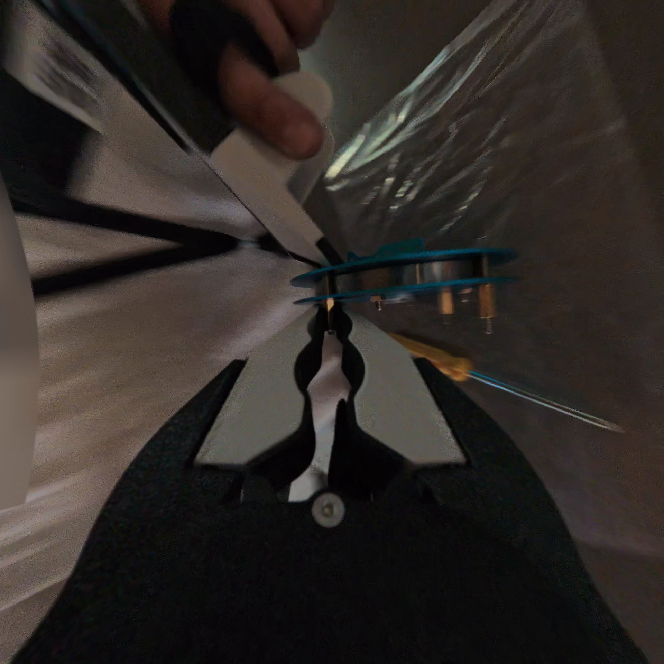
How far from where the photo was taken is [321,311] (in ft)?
0.408

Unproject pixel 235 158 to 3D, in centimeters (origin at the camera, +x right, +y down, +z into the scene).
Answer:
(-3.7, -6.6, 10.6)

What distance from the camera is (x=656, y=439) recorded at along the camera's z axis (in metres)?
0.138

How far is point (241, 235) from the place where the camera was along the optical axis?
0.284 m

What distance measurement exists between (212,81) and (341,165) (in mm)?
169

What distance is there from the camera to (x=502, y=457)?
6.4cm

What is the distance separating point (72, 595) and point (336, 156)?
29.6 cm

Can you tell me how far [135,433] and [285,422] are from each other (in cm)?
18.9

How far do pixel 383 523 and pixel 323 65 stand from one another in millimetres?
336

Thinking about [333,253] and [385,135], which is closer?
[333,253]

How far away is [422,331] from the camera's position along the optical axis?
0.728 feet

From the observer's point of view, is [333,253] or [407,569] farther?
[333,253]

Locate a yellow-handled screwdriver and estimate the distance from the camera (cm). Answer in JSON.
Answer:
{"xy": [449, 362], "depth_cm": 20.0}

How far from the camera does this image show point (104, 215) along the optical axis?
215 mm

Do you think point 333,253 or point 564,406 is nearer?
point 333,253

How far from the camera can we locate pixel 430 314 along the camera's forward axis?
0.215 meters

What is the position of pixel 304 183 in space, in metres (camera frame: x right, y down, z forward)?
(-0.014, -0.078, 0.146)

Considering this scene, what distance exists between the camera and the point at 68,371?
0.187m
